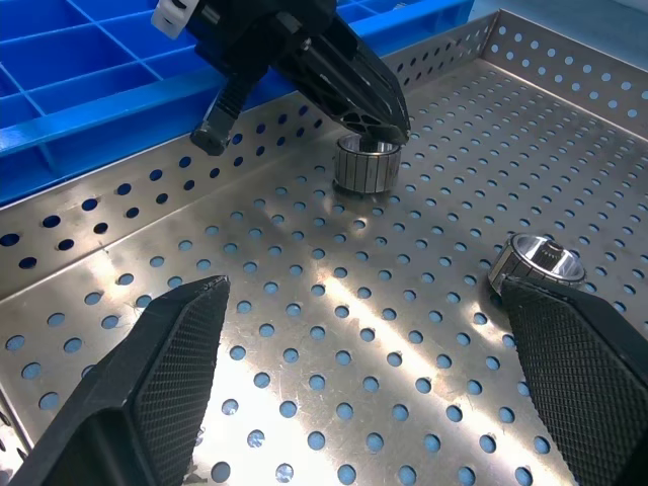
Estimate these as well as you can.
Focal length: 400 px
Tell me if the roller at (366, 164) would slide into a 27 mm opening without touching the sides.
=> No
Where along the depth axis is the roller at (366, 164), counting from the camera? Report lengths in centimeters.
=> 22.3
